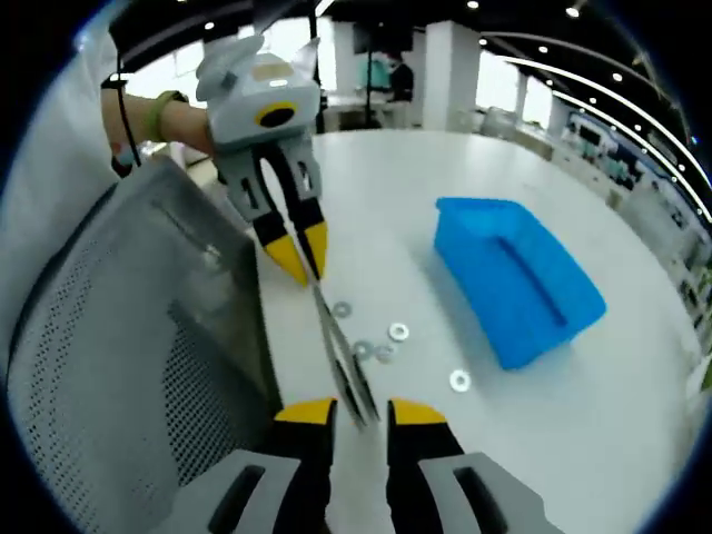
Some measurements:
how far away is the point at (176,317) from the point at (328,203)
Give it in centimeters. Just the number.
23.7

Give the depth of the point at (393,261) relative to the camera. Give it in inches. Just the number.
9.0

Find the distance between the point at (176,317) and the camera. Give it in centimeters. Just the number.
14.9

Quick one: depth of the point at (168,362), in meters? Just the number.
0.125

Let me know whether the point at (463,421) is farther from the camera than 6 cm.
Yes

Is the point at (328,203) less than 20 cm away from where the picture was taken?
No

